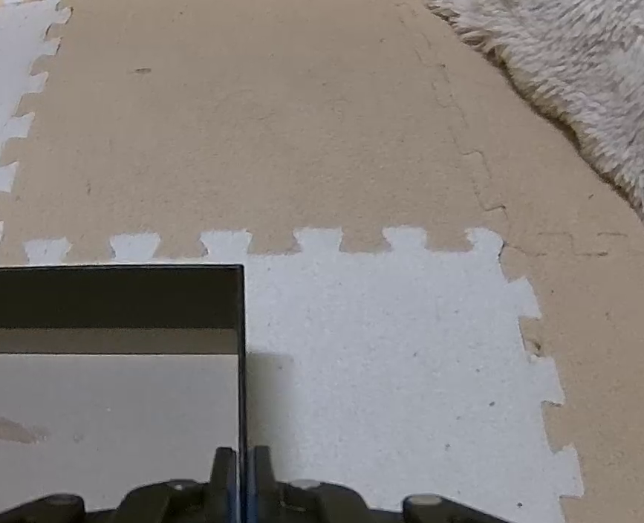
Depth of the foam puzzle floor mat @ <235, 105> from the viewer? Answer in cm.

34.0 centimeters

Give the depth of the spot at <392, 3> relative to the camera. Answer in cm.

44.3 centimeters

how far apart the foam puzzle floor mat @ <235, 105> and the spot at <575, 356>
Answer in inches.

9.8 inches

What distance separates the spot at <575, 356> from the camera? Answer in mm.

267 millimeters

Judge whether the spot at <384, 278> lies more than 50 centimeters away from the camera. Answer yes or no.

no

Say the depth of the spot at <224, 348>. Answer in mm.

232 millimeters

